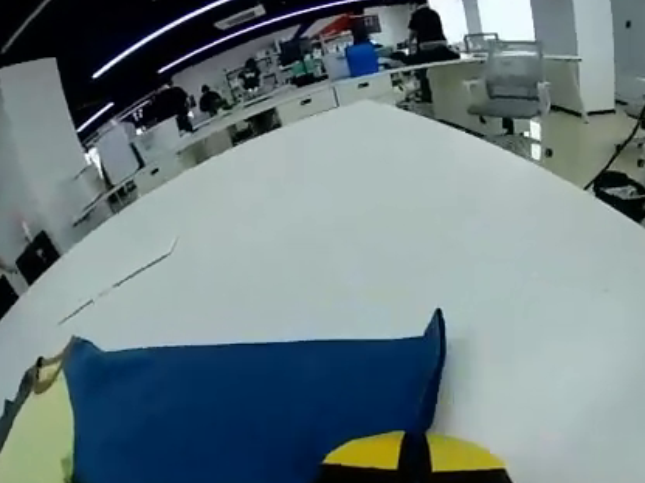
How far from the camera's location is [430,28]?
11.312 feet

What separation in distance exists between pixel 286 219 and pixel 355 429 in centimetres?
28.1

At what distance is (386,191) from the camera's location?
0.36 m

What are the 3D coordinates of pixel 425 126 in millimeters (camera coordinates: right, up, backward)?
(177, 216, -555)

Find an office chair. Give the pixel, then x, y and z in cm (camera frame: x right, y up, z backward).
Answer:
[512,82], at (129.0, 123.6, -191.8)

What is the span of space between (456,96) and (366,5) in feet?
14.66

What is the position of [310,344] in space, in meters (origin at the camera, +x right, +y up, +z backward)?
(-0.009, -0.066, -0.206)

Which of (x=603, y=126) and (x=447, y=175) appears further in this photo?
(x=603, y=126)

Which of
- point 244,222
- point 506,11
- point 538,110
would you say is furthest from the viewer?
point 506,11

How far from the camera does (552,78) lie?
102.08 inches

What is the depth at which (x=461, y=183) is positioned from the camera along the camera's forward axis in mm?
326

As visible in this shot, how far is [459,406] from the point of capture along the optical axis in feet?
0.45

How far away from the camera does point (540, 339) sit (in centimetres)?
14.7

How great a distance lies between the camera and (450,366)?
0.16 meters

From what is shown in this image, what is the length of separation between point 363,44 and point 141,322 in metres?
2.37

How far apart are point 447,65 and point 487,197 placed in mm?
2506

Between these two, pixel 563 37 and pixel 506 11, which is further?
pixel 506 11

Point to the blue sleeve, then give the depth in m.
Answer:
(251, 403), 0.182 m

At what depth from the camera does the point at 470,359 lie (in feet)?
0.51
